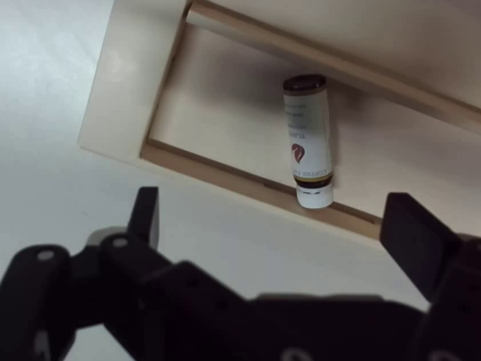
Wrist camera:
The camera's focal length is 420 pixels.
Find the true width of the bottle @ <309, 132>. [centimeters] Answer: 2.3 cm
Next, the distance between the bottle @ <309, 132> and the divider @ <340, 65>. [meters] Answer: 0.040 m
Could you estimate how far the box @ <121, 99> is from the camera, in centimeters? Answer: 23.5 cm
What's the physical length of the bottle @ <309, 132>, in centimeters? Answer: 8.2 cm
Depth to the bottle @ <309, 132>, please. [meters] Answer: 0.240 m
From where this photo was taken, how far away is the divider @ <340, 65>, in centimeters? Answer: 23.2 cm
